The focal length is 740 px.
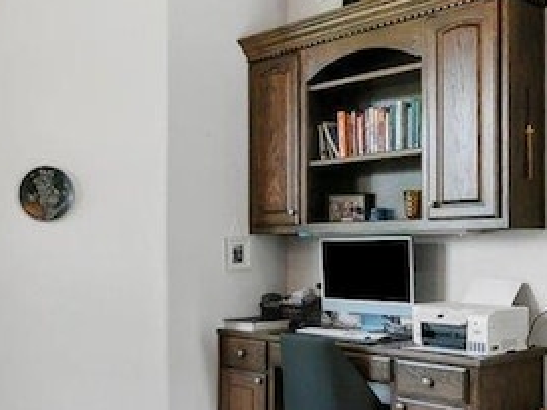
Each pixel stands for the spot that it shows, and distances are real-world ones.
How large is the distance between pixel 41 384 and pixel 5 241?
0.78 metres

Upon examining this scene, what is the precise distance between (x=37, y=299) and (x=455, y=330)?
2057 millimetres

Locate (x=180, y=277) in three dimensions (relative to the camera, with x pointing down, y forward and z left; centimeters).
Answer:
(38, 386, 49)

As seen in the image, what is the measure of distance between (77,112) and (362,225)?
5.16ft

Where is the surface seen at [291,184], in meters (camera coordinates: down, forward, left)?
(-0.10, 4.04, -0.08)

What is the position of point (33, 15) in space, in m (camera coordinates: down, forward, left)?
(-0.99, 3.86, 1.27)

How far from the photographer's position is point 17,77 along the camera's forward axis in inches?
151

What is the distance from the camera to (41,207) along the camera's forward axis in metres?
3.75

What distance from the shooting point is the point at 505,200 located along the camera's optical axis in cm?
324

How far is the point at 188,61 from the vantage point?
399 centimetres

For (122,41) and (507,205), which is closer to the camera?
(507,205)

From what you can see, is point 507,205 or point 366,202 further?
point 366,202

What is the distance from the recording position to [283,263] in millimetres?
4454

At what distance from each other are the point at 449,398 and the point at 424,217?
0.85 meters

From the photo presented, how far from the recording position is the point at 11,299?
3741mm

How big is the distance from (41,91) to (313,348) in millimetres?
1933

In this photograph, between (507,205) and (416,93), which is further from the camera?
(416,93)

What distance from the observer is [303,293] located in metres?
4.10

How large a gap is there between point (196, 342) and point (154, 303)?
0.33 metres

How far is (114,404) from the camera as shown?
3738 mm

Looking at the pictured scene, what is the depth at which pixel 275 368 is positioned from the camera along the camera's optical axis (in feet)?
12.3
